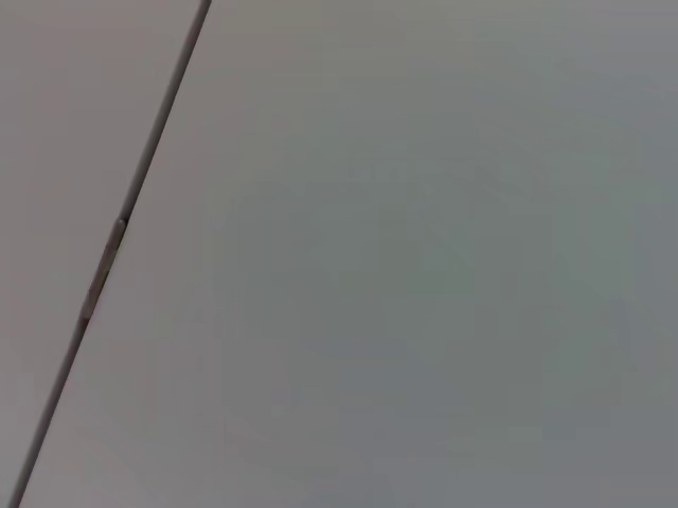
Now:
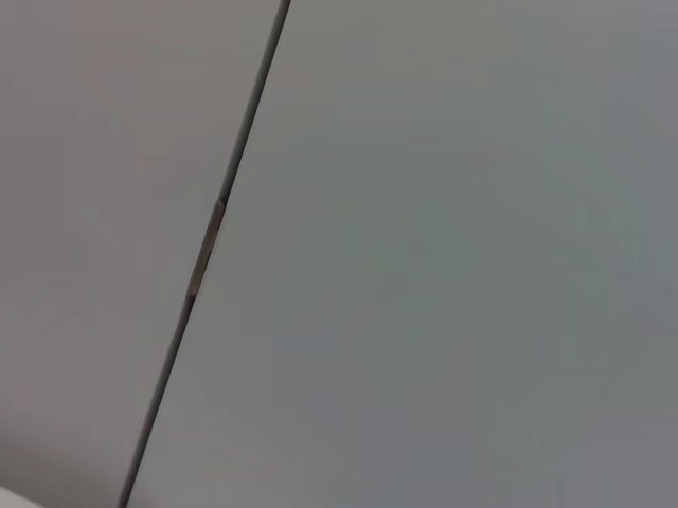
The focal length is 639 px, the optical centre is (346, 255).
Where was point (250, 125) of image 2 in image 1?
[157, 141]
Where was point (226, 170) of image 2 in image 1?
[129, 187]
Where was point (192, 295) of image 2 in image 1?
[85, 317]
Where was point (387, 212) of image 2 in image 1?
[295, 241]
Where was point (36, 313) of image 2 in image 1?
out of view
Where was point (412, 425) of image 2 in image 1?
[312, 466]
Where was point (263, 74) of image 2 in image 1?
[173, 89]
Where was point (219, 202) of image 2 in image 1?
[120, 220]
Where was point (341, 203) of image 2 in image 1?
[249, 229]
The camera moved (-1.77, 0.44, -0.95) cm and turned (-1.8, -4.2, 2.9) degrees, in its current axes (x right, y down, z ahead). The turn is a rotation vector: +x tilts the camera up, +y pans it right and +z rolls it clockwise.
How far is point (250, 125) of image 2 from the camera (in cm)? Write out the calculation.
Same point in image 1: (157, 141)
Lens distortion: small
Corrected for the turn = (157, 141) rotated by (1.8, 4.2, -2.9) degrees = (200, 131)
Shift in x = 200 − 250 = -50 px
Pixels from centre = 200 − 346 = -146 px
Depth = (focal length × move right − pixels from centre × move ahead) ÷ shift = (639 × (-1.77) − (-146) × (-0.95)) ÷ (-50) = (-1131.03 − 138.7) ÷ (-50) = -1269.73 ÷ (-50) = 25.4 cm
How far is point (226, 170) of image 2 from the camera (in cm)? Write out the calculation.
Same point in image 1: (129, 187)
Lens distortion: small
Corrected for the turn = (129, 187) rotated by (1.8, 4.2, -2.9) degrees = (176, 178)
Shift in x = 176 − 226 = -50 px
Pixels from centre = 176 − 346 = -170 px
Depth = (focal length × move right − pixels from centre × move ahead) ÷ shift = (639 × (-1.77) − (-170) × (-0.95)) ÷ (-50) = (-1131.03 − 161.5) ÷ (-50) = -1292.53 ÷ (-50) = 25.9 cm
